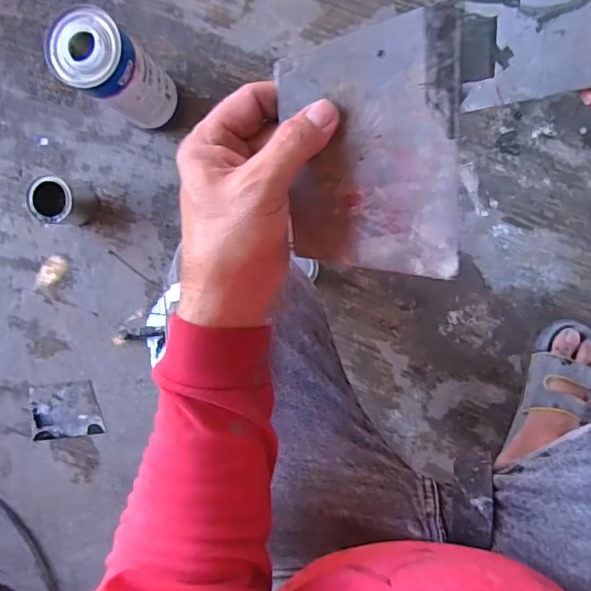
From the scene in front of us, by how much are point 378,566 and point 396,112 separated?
29.9 cm

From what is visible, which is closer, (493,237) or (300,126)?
(300,126)

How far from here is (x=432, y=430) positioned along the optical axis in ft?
2.416

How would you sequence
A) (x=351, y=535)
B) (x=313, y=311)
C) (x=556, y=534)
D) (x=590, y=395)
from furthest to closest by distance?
(x=590, y=395) → (x=313, y=311) → (x=351, y=535) → (x=556, y=534)

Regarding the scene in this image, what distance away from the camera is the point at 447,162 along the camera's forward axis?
0.889 ft

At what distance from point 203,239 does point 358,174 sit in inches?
3.80

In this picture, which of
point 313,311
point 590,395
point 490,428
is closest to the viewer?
point 313,311

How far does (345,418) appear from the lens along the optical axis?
0.454m

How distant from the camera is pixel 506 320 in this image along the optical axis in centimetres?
71.0

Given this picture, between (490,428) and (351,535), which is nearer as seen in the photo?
(351,535)

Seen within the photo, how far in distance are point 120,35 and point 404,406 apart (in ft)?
1.989

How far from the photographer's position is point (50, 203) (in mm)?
670

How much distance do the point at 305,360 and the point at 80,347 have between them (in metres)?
0.464

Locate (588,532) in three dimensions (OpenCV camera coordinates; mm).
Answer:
(217, 175, 366)

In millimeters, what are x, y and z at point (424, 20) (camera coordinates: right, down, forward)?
(67, -141, 251)

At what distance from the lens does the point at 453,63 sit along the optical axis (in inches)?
10.05

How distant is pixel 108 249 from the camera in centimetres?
73.2

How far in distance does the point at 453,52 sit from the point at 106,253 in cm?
60.8

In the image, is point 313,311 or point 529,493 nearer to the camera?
point 529,493

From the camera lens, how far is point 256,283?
0.955 feet

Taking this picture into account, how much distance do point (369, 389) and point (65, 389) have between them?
48.1 cm

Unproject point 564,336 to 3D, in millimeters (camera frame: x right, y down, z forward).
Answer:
(373, 57, 682)

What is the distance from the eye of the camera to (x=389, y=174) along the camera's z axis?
279mm
